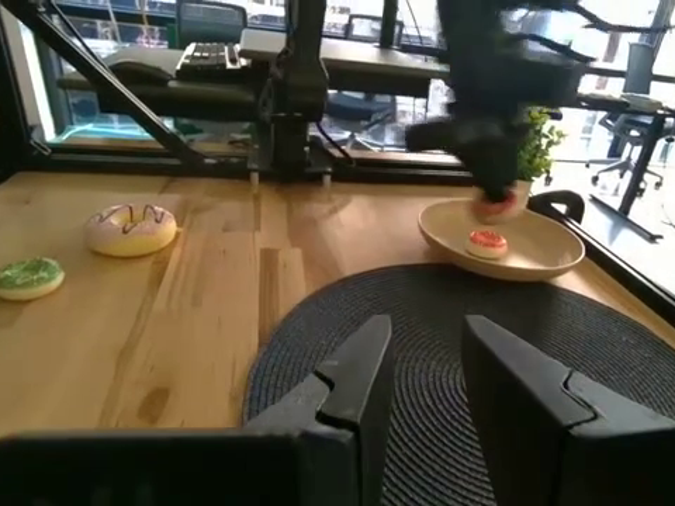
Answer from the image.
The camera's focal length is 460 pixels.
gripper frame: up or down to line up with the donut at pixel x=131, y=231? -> down
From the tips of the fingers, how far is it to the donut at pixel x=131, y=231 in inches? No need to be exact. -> 17 in
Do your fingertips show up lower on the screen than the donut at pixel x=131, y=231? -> yes
